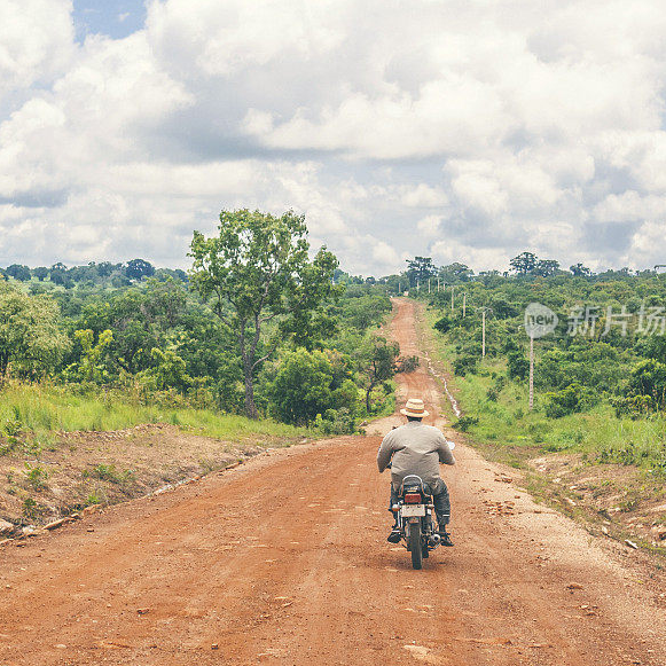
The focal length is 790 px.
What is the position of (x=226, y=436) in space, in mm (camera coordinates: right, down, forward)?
(-3455, 3343, 25489)

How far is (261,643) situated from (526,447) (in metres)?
26.5

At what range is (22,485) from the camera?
39.8ft

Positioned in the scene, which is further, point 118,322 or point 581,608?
point 118,322

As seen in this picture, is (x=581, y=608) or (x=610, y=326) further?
(x=610, y=326)

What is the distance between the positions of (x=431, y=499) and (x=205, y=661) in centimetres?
476

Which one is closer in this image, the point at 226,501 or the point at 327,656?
the point at 327,656

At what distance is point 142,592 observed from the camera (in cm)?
760

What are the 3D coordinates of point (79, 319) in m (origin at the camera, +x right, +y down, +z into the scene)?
(-16.30, -0.88, 50.35)

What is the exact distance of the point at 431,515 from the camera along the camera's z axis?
9.70m

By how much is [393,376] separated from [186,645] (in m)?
62.4

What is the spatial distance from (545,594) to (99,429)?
13.3m

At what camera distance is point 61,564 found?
878cm

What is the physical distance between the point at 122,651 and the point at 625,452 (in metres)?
16.3

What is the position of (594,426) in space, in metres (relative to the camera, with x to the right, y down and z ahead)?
(9.66, 3.48, 29.35)

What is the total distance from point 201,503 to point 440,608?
277 inches

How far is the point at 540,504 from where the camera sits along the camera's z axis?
15070 millimetres

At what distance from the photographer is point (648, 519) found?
13.5 metres

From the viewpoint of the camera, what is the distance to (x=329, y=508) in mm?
13208

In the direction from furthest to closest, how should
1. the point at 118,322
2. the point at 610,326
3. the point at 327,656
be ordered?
the point at 610,326 > the point at 118,322 > the point at 327,656

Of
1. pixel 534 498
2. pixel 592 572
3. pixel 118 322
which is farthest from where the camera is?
pixel 118 322

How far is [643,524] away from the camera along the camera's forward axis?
1341cm

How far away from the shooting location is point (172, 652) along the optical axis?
19.2 ft
